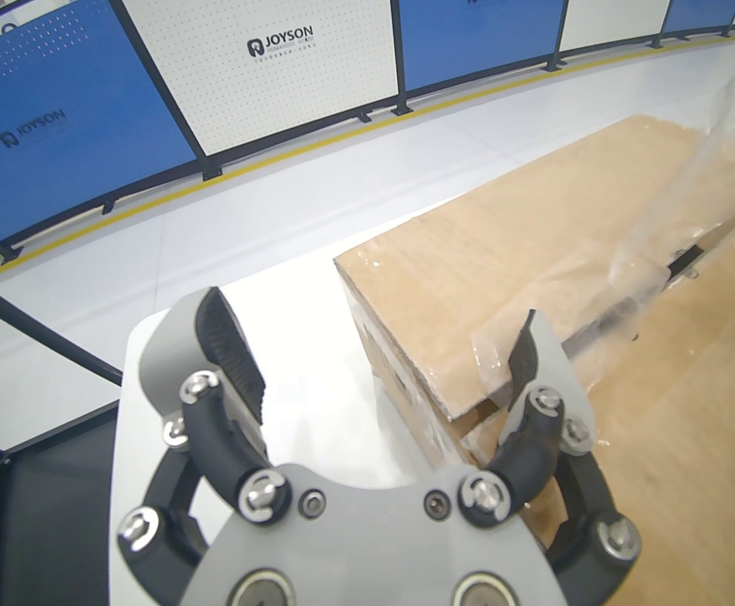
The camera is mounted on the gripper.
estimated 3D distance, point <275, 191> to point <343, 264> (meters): 1.82
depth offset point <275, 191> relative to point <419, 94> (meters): -0.40
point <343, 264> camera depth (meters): 0.17
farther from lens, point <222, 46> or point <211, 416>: point <222, 46>
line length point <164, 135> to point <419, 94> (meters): 1.79
